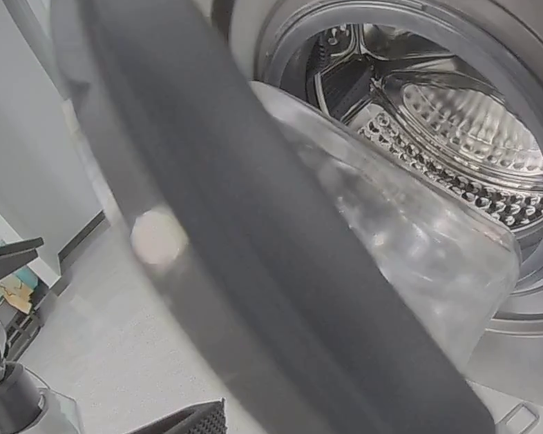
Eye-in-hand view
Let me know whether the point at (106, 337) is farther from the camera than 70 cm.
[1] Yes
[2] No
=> 1
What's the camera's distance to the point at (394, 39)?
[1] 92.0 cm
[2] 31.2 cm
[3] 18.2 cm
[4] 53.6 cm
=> 4
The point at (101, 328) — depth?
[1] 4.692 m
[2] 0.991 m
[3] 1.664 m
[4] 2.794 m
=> 3
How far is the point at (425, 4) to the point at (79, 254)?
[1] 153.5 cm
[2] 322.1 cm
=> 2
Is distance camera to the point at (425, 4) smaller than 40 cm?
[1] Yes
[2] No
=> 1
